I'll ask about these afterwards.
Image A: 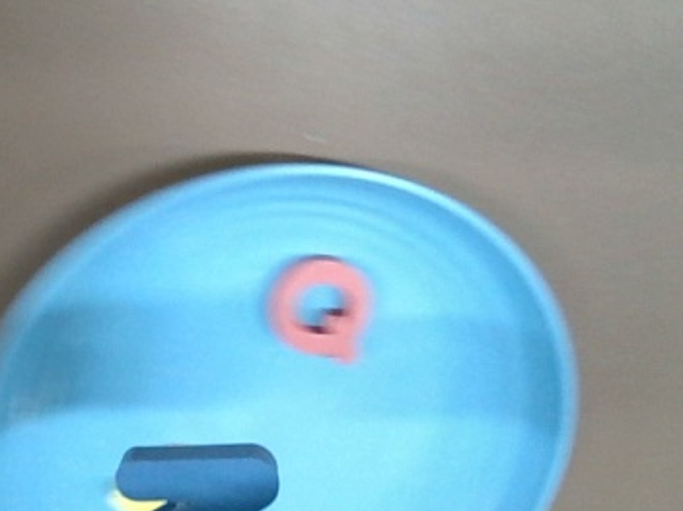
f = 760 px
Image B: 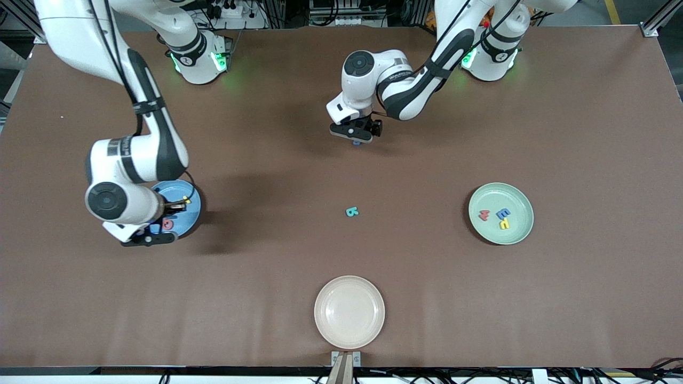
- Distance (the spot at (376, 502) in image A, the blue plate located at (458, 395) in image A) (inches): 2.0
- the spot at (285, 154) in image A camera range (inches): 9.1
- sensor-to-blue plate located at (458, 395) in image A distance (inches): 10.5
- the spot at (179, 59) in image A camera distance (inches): 8.4
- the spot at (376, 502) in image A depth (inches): 10.9
